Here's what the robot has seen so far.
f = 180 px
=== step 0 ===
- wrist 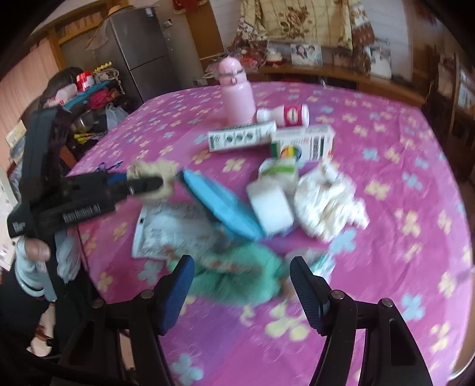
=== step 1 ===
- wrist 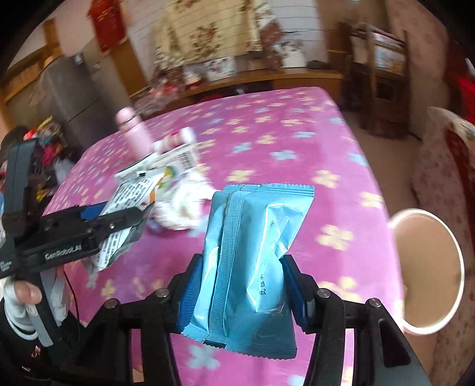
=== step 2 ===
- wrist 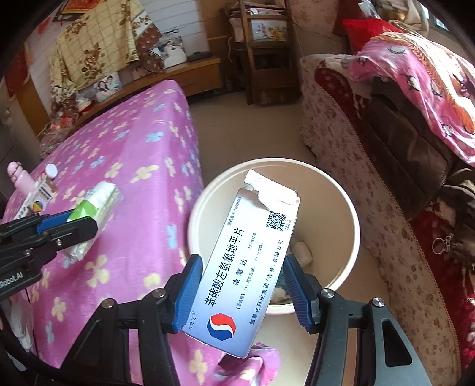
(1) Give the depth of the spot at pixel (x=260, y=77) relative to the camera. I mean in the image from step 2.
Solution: 996 mm.
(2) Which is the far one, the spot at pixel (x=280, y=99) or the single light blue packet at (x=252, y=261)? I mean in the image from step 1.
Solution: The spot at pixel (x=280, y=99).
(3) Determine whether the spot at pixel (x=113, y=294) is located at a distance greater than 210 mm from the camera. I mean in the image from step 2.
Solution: No.
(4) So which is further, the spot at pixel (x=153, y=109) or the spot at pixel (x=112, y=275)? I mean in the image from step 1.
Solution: The spot at pixel (x=153, y=109).
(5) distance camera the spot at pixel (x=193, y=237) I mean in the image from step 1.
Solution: 252 mm.
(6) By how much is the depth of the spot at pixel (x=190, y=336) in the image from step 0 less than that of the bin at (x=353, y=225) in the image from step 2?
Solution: 82 mm.
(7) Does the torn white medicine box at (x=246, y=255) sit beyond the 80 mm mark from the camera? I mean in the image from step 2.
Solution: Yes.
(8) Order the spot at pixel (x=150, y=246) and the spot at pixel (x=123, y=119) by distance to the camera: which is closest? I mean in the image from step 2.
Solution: The spot at pixel (x=150, y=246).
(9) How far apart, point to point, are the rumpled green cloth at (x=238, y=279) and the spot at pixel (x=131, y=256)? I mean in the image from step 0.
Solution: 191 mm.
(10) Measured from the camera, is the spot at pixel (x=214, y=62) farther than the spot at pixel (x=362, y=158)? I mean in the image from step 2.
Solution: Yes.
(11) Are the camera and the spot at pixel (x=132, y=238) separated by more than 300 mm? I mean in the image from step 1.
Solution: No.
